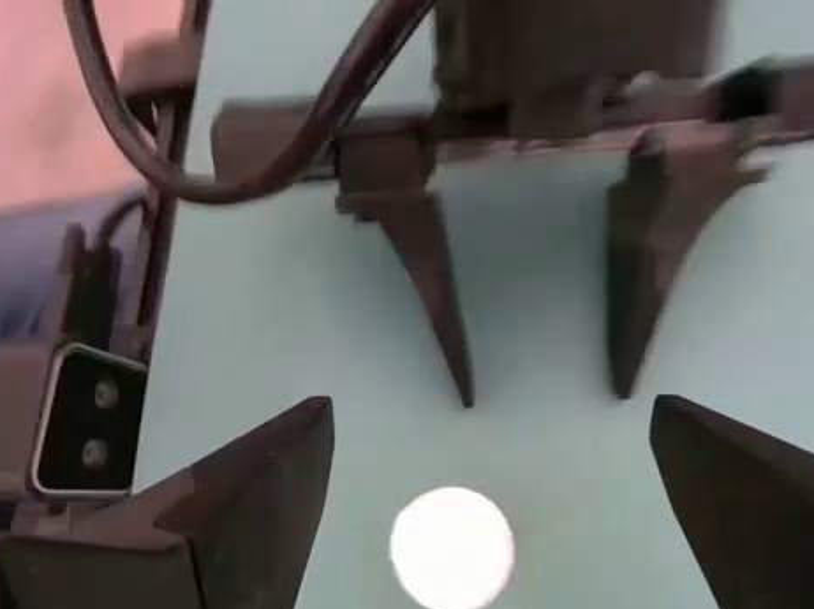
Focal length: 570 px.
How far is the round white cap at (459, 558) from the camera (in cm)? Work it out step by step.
Real span ≈ 2.7 cm
Endpoints: (408, 506), (497, 596)
Apparent span = √((497 - 408)² + (596 - 506)²) = 127 px
Distance from the camera = focal length · real span / apparent span = 570 · 2.7 / 127 = 12.1 cm
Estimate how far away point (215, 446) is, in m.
0.195
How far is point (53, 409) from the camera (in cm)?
15.8
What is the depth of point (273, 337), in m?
0.206
